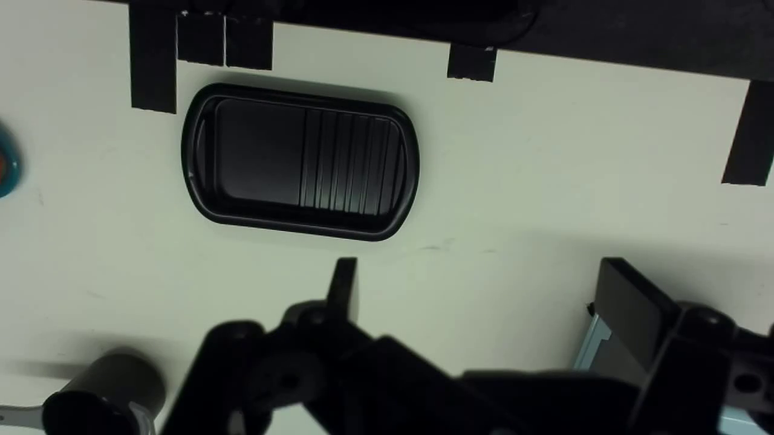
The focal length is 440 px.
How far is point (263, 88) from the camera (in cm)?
48.5
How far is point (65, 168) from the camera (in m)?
0.516
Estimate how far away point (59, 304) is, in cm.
56.9
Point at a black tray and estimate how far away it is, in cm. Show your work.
Position in the image: (302, 161)
Edges: (182, 148), (418, 176)
Apparent size = sqrt((418 - 182)**2 + (176 - 148)**2) = 238 px
Actual size ~ 25.9 cm
Distance from the camera = focal length * actual size / apparent size = 440 * 25.9 / 238 = 47.9 cm
